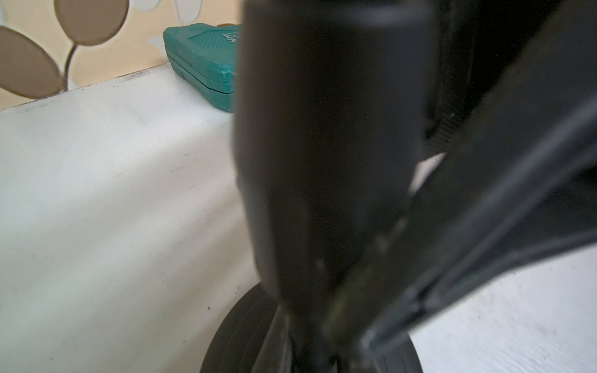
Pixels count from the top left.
Q: Between the point at x=110, y=228 and the point at x=169, y=287, which is nearer the lens?
A: The point at x=169, y=287
Q: how about the point at x=151, y=18, is it farther than 25 cm from the camera
Return a boolean.
A: True
Q: Which one is deeper in the image, the point at x=205, y=10 or the point at x=33, y=209?
A: The point at x=205, y=10
Q: From where the camera stands, is the point at x=295, y=329 or the point at x=237, y=13 closer?
A: The point at x=295, y=329
